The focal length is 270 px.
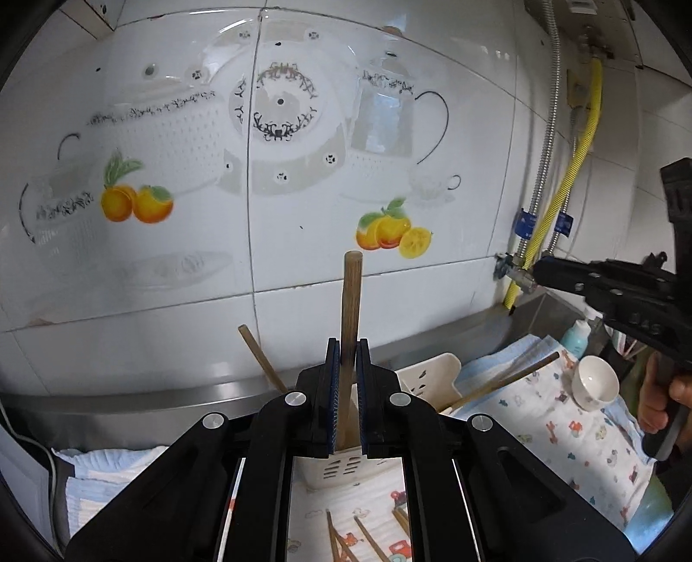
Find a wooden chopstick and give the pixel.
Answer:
(349, 320)

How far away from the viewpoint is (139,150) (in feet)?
0.431

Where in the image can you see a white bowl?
(595, 387)

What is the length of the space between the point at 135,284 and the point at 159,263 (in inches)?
1.25

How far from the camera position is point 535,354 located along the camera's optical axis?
447 mm

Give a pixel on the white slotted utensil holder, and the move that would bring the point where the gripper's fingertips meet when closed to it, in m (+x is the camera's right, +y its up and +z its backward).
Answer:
(426, 376), offset (0.093, -0.080, -0.164)

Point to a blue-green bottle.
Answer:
[575, 337]

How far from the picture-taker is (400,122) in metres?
0.213

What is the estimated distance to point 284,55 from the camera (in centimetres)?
14.4

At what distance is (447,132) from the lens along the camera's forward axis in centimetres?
23.9

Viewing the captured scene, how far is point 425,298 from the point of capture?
0.345 meters

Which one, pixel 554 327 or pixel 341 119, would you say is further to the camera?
pixel 554 327

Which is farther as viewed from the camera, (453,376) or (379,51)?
(453,376)

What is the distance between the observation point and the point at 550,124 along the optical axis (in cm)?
24.3

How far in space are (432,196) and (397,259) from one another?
3.16 inches

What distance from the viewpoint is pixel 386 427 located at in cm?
6.7

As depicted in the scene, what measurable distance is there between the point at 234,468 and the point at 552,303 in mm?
696

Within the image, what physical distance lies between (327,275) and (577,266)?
0.216m

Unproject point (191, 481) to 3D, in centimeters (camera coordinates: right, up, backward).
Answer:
(-3.5, -4.5, -3.8)

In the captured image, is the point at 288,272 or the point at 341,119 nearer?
the point at 341,119

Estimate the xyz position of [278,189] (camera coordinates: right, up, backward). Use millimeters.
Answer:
(-55, 72, -199)

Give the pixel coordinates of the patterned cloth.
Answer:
(562, 432)
